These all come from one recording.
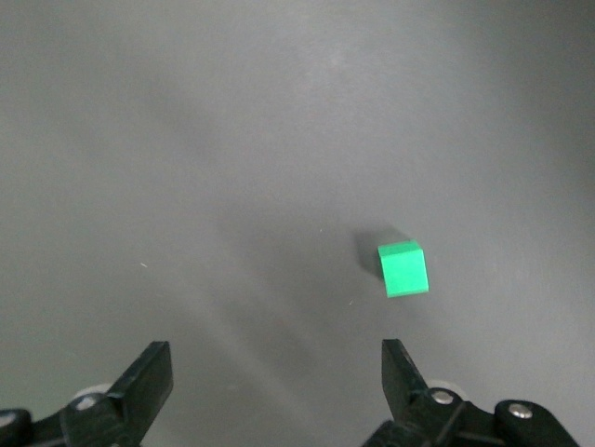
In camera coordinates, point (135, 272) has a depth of 359 mm.
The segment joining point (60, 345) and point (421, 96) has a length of 439 mm.
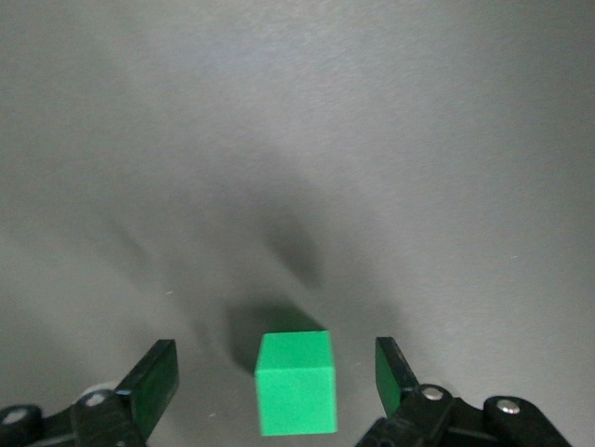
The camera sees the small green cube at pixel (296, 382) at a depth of 156 mm.
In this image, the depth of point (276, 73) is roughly 162 mm.
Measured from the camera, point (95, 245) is 179 mm away.
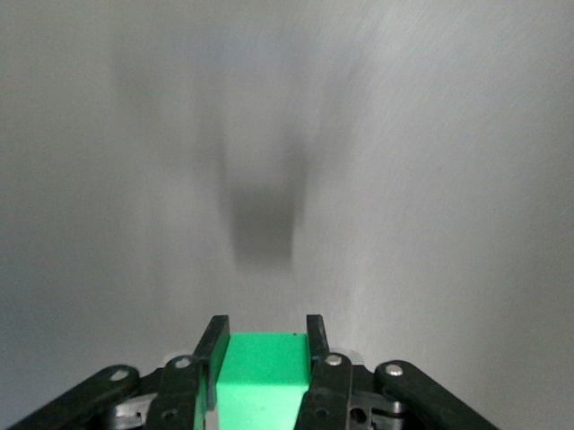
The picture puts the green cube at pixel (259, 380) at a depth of 126 mm.
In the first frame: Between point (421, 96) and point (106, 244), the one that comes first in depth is point (421, 96).
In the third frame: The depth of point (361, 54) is 185 mm.
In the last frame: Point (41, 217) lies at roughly 223 mm from the camera.
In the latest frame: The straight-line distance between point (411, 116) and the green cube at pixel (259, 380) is 154 mm.
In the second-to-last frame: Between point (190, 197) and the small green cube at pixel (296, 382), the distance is 99 mm.
